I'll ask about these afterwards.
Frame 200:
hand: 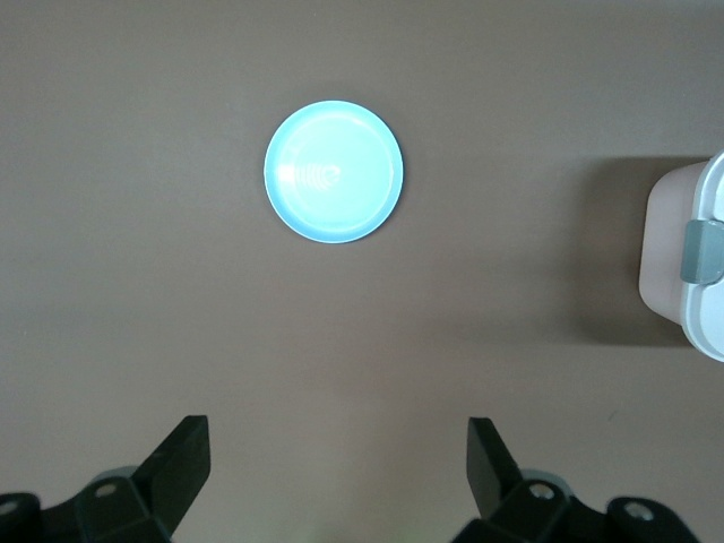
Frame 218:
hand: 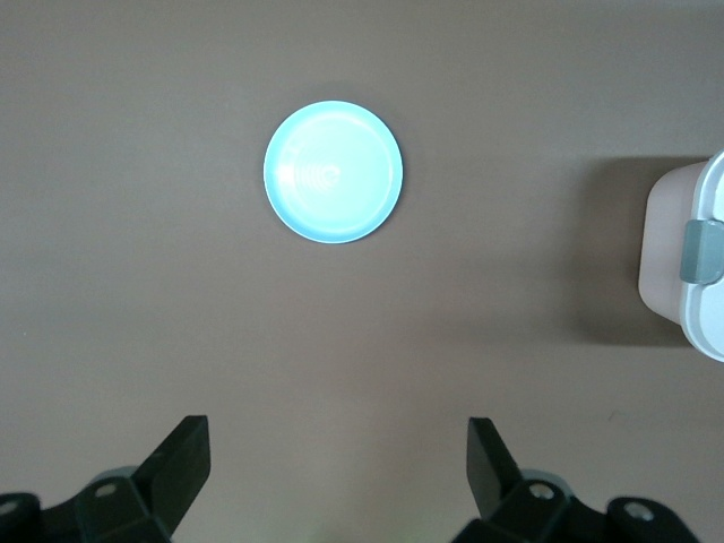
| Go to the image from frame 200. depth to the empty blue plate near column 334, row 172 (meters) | 0.590 |
